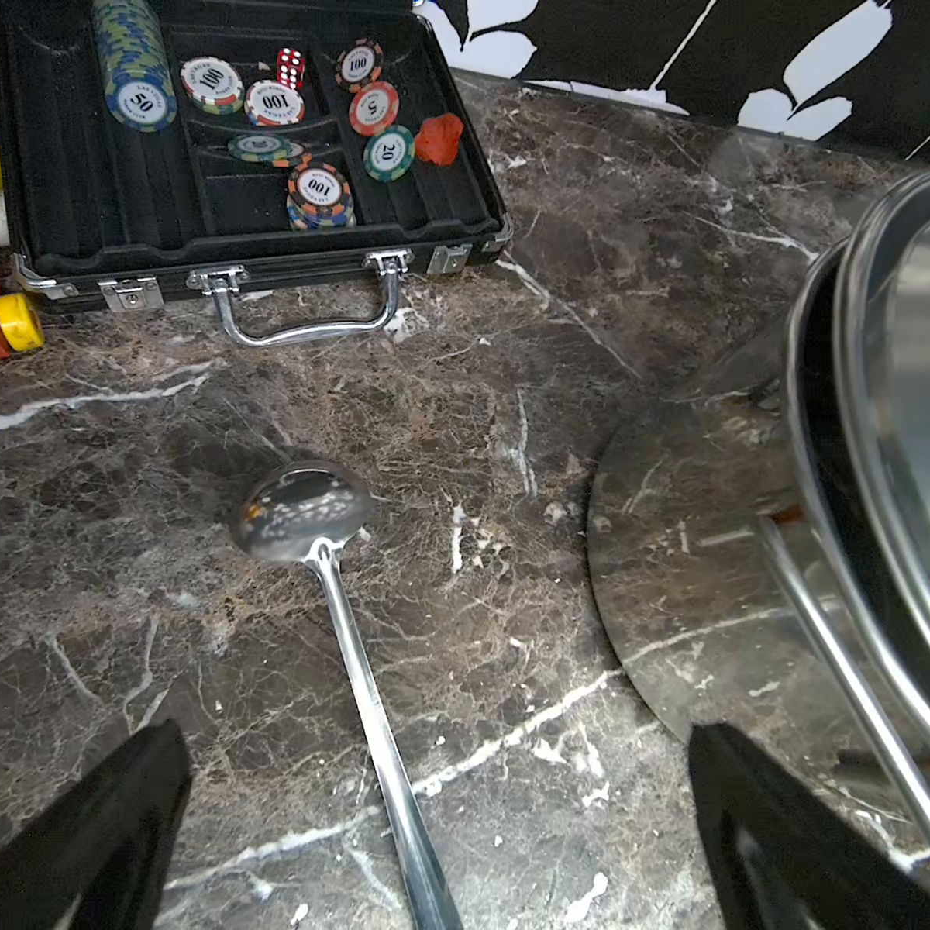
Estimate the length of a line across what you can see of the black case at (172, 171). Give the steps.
Actual size ≈ 29.5 cm
Edges: (2, 171), (490, 171)
Size in pixels = 490 - 2 = 488 px
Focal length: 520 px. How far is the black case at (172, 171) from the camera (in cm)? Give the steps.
Distance = focal length × actual size / size in pixels = 520 × 29.5 / 488 = 31.4 cm
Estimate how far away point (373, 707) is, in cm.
24.6
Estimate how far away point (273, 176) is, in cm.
35.2
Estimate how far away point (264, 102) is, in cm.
37.0
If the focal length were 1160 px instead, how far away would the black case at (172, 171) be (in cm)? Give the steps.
Distance = focal length × actual size / size in pixels = 1160 × 29.5 / 488 = 70.1 cm
